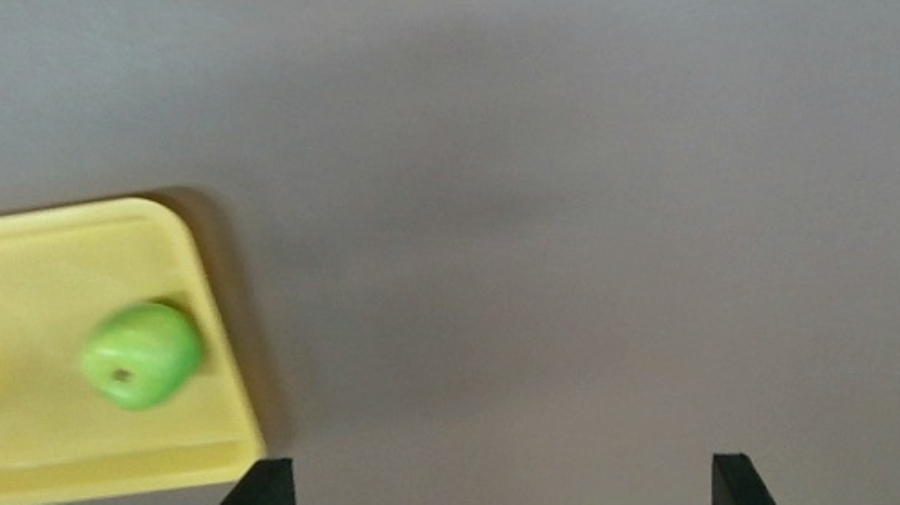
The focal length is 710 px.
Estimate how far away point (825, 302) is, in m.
0.58
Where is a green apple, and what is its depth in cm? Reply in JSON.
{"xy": [141, 354], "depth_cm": 53.6}
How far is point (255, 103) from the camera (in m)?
0.54
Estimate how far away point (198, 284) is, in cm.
55.3
